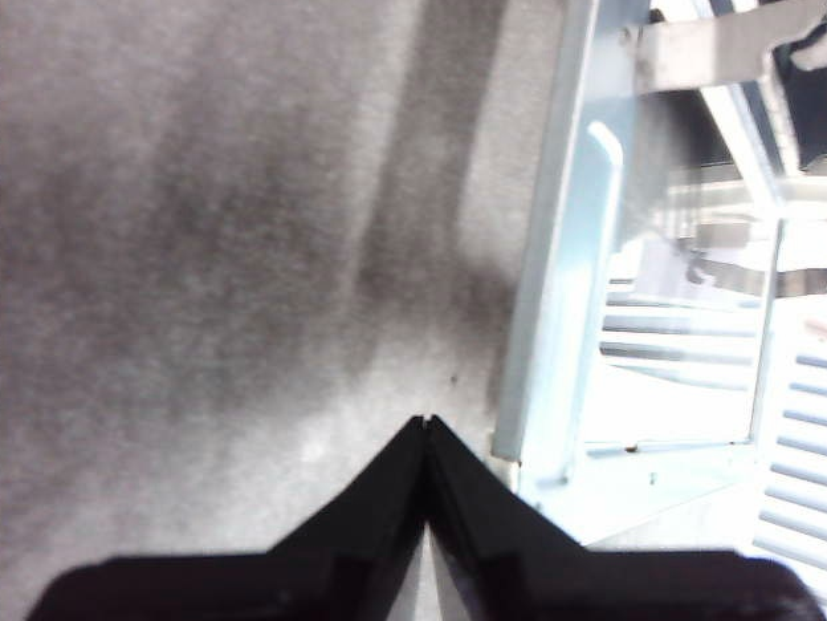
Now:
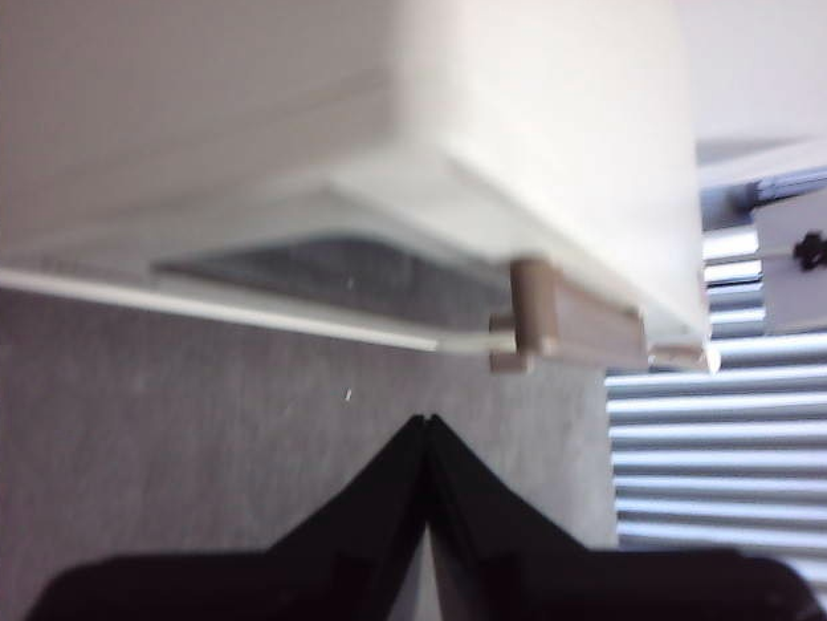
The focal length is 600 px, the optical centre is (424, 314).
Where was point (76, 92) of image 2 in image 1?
out of view
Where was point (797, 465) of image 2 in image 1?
out of view
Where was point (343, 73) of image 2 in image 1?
out of view
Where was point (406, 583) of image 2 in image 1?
on the gripper
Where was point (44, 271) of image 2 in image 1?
out of view
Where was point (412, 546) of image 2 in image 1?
on the gripper
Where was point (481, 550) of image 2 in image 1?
on the gripper
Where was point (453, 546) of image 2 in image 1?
on the gripper
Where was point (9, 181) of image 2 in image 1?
out of view
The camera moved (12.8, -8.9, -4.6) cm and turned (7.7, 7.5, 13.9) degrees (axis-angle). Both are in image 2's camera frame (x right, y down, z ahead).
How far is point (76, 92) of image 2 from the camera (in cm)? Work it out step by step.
Same point in image 1: out of view, so can't triangulate
Depth ≈ 13.7 cm
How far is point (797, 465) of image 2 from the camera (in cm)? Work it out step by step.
Same point in image 1: out of view, so can't triangulate
Depth ≈ 125.2 cm
